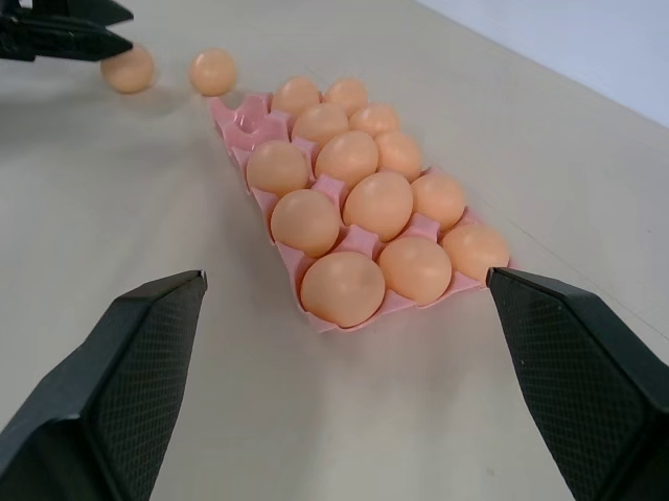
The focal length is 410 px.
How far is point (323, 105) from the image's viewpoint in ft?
0.996

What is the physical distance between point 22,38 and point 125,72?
0.071 metres

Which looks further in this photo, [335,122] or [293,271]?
[335,122]

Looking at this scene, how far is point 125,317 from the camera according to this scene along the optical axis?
0.069m

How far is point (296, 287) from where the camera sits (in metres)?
0.215

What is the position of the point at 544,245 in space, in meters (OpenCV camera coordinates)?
(0.163, -0.003, 0.311)

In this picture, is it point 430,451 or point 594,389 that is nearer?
point 594,389

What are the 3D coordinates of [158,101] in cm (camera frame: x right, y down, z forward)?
(-15.9, -13.8, 38.1)

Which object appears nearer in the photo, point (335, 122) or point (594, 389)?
point (594, 389)

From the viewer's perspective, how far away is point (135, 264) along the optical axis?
0.248 metres

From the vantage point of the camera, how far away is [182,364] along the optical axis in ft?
0.285

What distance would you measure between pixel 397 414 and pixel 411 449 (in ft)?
0.057

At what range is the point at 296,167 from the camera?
25.4cm

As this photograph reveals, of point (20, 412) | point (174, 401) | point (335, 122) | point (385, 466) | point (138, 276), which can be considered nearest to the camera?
point (20, 412)

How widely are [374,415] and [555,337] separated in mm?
144

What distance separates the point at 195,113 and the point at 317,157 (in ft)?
0.525

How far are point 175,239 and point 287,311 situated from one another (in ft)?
0.296

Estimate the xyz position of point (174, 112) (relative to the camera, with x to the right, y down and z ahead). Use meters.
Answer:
(-0.141, -0.126, 0.372)

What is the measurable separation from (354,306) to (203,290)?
0.108 meters

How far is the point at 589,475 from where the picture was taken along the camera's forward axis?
0.214ft

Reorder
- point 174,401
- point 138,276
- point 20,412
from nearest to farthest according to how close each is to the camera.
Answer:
point 20,412 < point 174,401 < point 138,276

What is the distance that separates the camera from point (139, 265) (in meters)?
0.248

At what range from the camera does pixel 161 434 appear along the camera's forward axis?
0.074 meters
